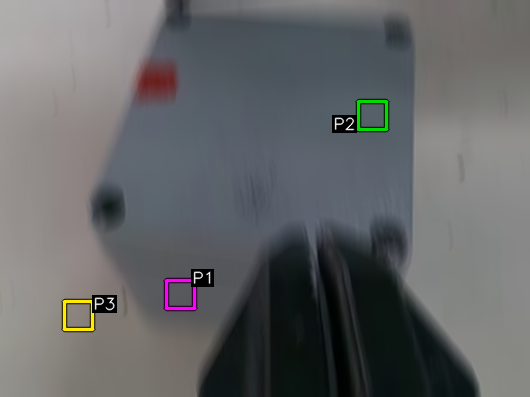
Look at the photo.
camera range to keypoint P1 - 14.4 cm.
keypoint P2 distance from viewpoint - 13.5 cm.
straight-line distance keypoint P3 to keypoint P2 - 10.8 cm.
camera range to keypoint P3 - 17.4 cm.
